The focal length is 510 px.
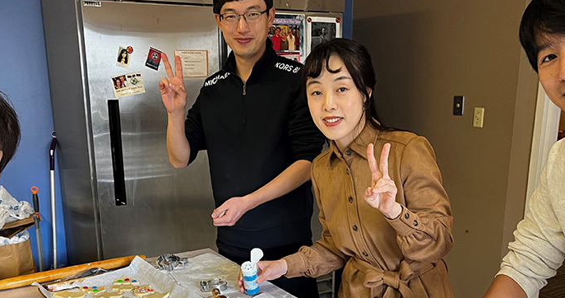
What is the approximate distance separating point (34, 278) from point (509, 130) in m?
2.48

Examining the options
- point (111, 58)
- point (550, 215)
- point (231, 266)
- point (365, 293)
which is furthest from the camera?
point (111, 58)

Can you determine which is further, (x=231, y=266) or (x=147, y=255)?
(x=147, y=255)

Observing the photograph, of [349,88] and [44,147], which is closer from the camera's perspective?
[349,88]

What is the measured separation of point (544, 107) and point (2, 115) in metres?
2.60

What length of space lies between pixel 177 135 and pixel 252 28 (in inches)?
20.1

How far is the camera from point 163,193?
277 centimetres

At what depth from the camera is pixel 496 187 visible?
3.00 meters

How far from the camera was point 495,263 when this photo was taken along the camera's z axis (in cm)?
303

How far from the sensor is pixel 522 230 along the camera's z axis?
1279 millimetres

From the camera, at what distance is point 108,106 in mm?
2541

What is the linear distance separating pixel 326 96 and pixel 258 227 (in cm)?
65

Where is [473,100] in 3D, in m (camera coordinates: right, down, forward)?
(1.12, -0.28, 3.09)

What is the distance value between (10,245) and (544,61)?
8.31 feet

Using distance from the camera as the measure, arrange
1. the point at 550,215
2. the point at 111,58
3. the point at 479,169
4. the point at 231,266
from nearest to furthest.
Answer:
1. the point at 550,215
2. the point at 231,266
3. the point at 111,58
4. the point at 479,169

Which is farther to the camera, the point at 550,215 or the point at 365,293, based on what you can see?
the point at 365,293

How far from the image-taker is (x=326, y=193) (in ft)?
5.23

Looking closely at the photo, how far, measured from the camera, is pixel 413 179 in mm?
1386

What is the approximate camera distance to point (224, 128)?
1978mm

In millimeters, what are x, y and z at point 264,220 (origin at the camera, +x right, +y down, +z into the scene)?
(-68, 265, 1901)

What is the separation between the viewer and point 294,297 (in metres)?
1.46

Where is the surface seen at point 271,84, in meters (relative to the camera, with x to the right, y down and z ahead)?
(-0.04, -0.24, 1.93)

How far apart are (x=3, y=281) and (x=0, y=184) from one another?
4.80ft
